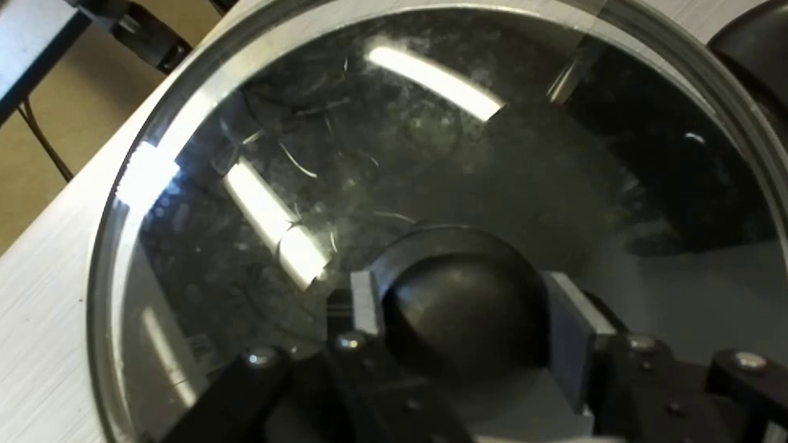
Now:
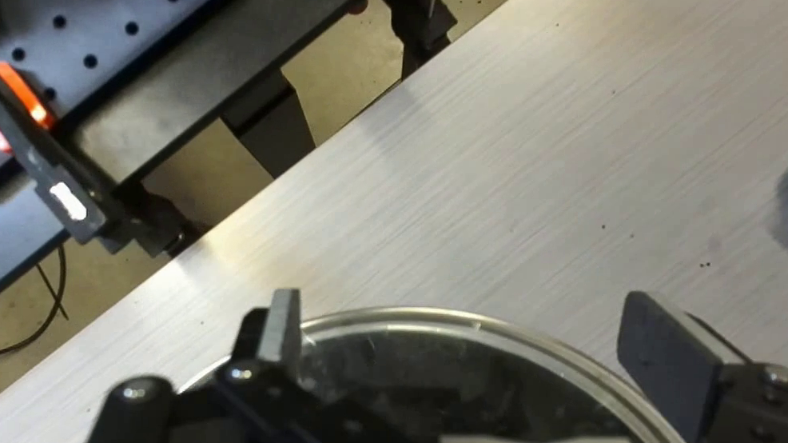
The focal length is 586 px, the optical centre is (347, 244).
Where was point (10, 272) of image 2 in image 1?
[14, 85]
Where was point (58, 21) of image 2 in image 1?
out of view
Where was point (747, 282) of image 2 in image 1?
out of view
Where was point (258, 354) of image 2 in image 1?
on the gripper
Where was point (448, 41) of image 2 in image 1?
out of view
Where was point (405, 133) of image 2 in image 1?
out of view
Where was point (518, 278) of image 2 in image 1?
hidden
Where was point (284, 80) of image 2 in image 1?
out of view
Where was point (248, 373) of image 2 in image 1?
on the gripper
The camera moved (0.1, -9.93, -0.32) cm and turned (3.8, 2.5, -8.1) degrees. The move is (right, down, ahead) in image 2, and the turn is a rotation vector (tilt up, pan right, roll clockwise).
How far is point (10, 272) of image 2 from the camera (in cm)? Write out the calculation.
Same point in image 1: (14, 85)
Lens distortion: small
Corrected for the turn = (14, 85) rotated by (-3.8, -2.5, 8.1) degrees = (9, 75)
Disparity in y = 75 - 272 = -197 px
Pixels from centre = 75 - 244 = -169 px
Depth = (focal length * move down - pixels from centre * move ahead) / disparity = (586 * (-9.93) - (-169) * (-0.32)) / (-197) = (-5818.98 - 54.08) / (-197) = -5873.06 / (-197) = 29.8 cm
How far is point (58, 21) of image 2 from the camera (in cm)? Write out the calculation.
Same point in image 1: out of view, so can't triangulate
Depth by eye ~ 29.1 cm
